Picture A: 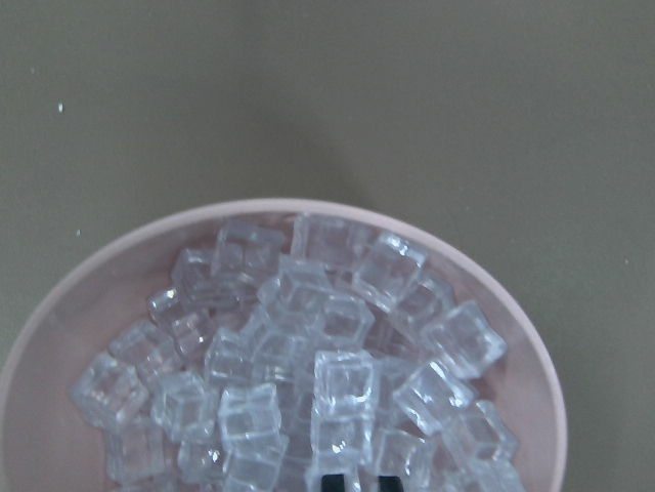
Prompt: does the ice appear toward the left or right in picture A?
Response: Left.

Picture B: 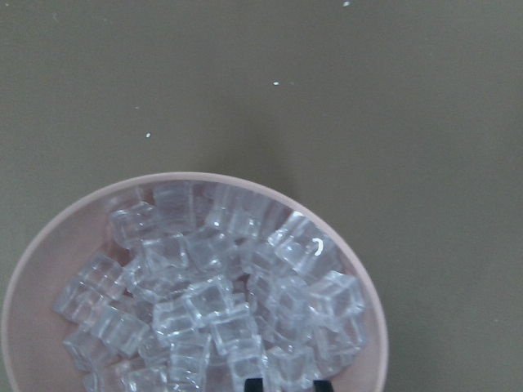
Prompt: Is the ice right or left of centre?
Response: Left.

